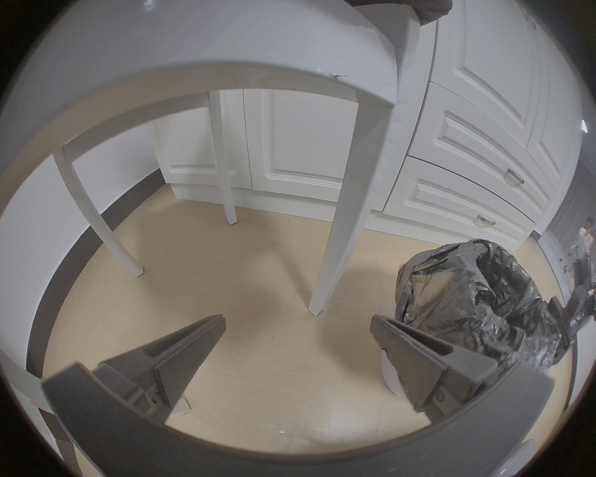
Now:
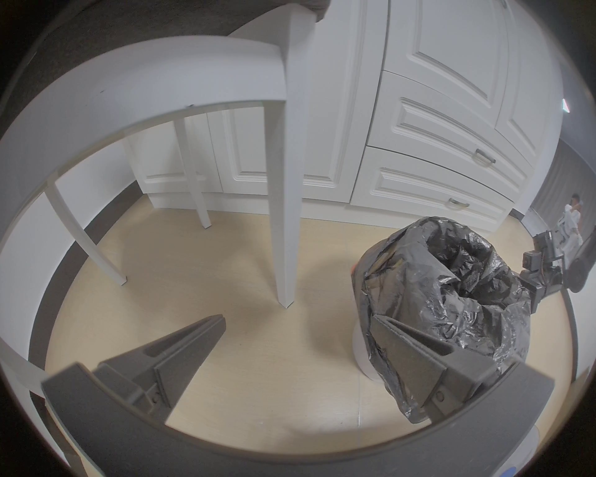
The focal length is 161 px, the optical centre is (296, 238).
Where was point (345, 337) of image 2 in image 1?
[372, 349]
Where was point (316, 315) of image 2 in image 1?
[345, 325]
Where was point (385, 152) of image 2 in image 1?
[424, 163]
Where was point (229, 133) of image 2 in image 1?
[266, 128]
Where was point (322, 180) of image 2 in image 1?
hidden
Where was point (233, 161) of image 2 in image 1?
[267, 158]
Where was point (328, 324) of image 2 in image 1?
[357, 335]
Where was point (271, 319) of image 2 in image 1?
[299, 327]
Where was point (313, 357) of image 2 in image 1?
[340, 369]
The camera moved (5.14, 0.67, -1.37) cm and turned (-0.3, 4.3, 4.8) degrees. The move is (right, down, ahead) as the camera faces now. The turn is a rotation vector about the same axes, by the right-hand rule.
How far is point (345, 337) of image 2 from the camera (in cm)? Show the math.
In image 1: (372, 349)
Lens distortion: too large to triangulate
Depth ≈ 29.4 cm
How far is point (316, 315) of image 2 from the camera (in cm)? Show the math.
In image 1: (345, 325)
Lens distortion: too large to triangulate
Depth ≈ 32.7 cm
